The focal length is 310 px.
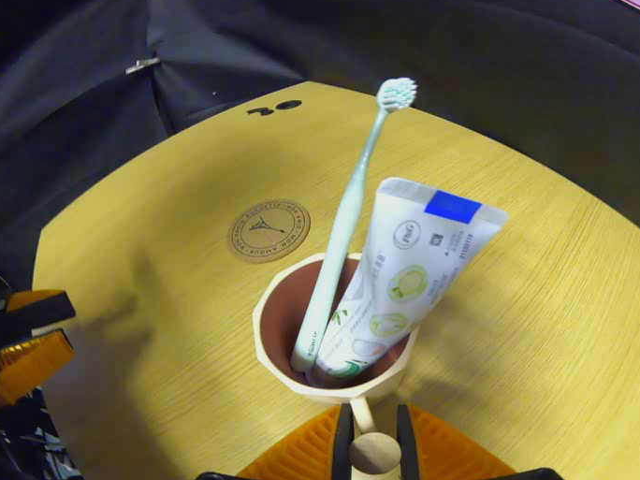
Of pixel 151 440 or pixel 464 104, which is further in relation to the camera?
pixel 464 104

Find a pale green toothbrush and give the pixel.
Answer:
[351, 208]

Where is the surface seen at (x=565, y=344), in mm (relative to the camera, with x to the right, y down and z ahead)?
(194, 91, 166)

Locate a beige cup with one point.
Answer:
(280, 329)

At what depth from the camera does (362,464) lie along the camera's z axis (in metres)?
0.086

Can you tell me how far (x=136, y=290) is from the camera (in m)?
0.294

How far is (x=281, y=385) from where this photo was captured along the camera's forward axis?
194 mm

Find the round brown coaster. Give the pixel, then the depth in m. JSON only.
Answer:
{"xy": [268, 230], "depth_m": 0.313}

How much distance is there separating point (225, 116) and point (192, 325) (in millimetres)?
557

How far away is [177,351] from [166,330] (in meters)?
0.030

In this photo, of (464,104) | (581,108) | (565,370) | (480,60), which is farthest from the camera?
(464,104)

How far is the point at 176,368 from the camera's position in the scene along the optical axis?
0.719 feet

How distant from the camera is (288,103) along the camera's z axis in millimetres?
586

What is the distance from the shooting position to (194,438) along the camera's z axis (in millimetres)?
172

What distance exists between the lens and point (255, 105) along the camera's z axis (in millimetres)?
620

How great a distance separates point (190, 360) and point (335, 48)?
0.627 metres

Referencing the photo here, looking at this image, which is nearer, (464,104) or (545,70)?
(545,70)

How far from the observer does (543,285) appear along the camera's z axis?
20.8cm

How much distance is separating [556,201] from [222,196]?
418 mm

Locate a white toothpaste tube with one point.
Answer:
[407, 278]

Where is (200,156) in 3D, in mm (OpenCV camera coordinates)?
(-214, -169, 485)

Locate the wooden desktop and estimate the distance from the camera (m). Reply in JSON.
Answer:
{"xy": [575, 301], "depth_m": 0.189}
